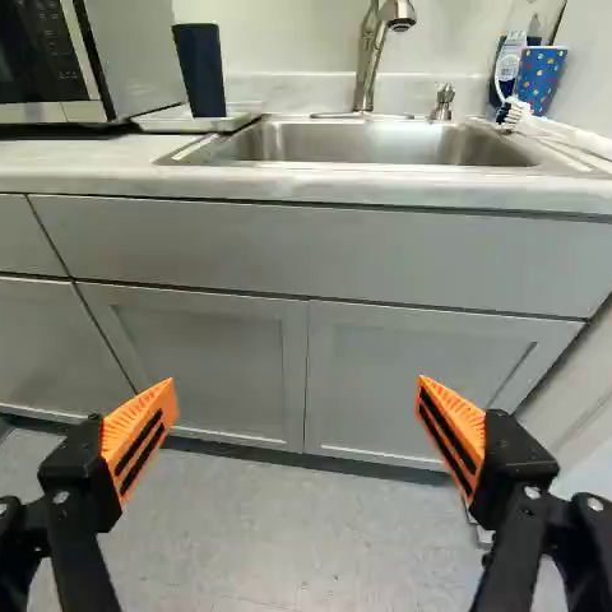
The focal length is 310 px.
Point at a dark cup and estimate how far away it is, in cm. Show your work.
Location: (202, 70)
Opposite edges: (181, 72), (221, 68)
Apparent size = √((221 - 181)² + (72 - 68)²) = 40 px
True size ≈ 7.9 cm
Distance = focal length × true size / apparent size = 310 × 7.9 / 40 = 61.2 cm
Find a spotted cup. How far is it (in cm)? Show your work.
Location: (541, 79)
Opposite edges: (519, 69), (556, 83)
Apparent size = √((556 - 519)² + (83 - 69)²) = 40 px
True size ≈ 8.2 cm
Distance = focal length × true size / apparent size = 310 × 8.2 / 40 = 63.5 cm
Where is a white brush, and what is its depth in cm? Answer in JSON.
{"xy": [587, 140], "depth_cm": 47.4}
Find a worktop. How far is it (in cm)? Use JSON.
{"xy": [89, 165], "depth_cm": 45.7}
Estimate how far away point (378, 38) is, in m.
0.711
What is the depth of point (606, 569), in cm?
8.0
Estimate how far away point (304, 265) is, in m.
0.488
